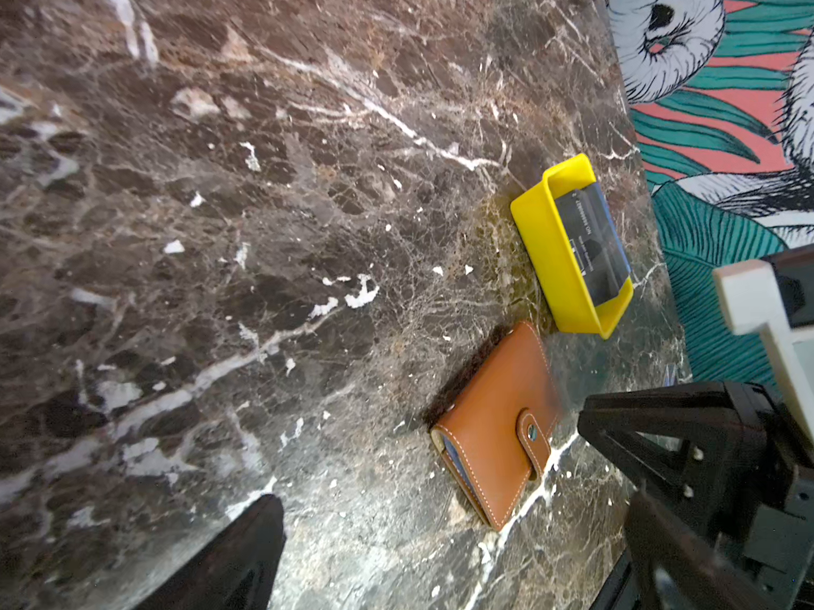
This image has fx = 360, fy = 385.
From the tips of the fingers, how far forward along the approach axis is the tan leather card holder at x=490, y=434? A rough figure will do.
Approximately 9 cm
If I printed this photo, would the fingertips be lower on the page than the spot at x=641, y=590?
No
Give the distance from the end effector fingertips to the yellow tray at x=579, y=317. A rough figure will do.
Approximately 22 cm
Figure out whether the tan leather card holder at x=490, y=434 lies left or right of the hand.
Right
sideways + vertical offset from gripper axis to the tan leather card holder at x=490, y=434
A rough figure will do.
3 cm to the right, then 7 cm down
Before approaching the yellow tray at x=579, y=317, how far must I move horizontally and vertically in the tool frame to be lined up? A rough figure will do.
11 cm to the right, then 5 cm down
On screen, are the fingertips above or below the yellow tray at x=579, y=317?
Below
